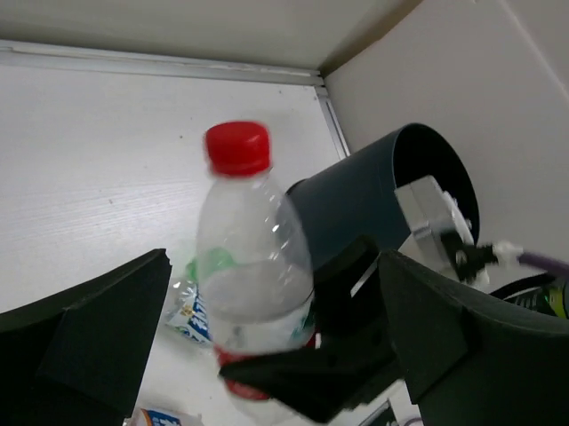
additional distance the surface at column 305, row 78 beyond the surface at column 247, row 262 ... 0.62 m
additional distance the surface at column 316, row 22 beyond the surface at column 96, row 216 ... 0.22 m
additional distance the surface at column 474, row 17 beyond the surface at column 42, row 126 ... 0.19 m
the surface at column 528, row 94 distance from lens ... 0.62 m
